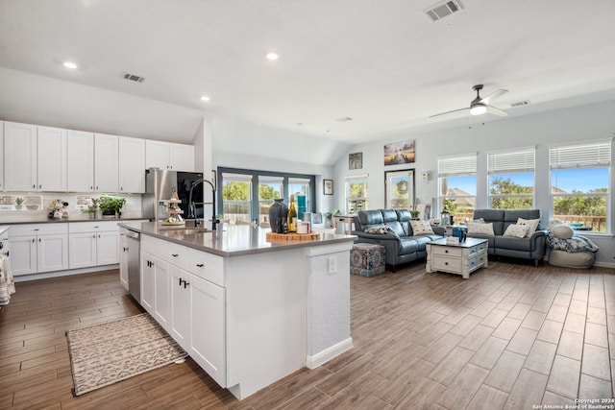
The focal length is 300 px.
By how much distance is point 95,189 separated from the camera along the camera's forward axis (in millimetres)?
5289

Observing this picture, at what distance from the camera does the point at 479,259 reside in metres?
5.25

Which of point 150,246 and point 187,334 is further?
point 150,246

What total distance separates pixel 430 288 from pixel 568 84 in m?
3.88

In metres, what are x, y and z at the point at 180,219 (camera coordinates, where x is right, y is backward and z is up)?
(-1.56, -3.65, -0.18)

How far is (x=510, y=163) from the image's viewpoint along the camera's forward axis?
21.7 feet

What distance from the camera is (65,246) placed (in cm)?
484

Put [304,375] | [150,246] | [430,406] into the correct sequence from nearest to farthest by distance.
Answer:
[430,406] < [304,375] < [150,246]

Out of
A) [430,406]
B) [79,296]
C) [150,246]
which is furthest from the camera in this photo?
[79,296]

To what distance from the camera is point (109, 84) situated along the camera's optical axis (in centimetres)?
444

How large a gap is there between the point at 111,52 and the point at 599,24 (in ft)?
17.1

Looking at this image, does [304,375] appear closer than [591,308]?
Yes

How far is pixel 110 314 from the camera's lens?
3.23m

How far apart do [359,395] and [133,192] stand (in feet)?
18.0

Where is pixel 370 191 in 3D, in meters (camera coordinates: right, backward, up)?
(1.94, -9.16, 0.41)

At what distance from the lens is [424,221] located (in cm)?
679

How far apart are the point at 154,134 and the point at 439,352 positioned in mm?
6068

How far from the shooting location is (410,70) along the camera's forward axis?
4.05 m

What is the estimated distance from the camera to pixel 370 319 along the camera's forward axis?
303cm

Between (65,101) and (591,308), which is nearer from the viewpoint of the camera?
(591,308)

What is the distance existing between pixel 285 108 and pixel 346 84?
157cm

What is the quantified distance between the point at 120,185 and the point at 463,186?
24.7 ft

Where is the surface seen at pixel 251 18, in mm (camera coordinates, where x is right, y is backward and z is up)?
(-536, -2842, 1779)
